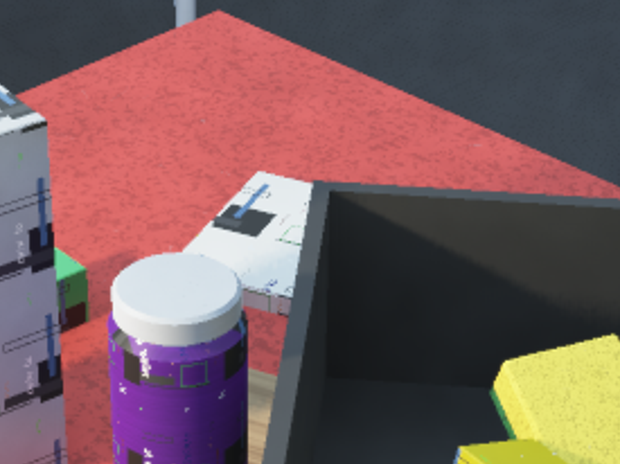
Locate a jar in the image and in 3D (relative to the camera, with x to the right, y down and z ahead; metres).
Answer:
(179, 415), at (-0.058, 0.082, 0.914)

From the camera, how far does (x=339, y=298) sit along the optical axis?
1.08 m

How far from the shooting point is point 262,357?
1131mm

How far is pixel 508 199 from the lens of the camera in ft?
3.43

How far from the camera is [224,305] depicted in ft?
2.96

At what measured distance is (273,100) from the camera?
1.39 metres

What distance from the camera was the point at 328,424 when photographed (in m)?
1.07

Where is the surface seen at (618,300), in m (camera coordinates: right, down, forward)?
(0.161, 0.036, 1.068)

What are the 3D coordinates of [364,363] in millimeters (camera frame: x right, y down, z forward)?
(29, 71, 1103)

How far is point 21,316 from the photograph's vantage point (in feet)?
3.21

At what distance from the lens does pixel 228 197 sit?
1278 mm

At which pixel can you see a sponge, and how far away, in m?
(598, 426), 0.909 m
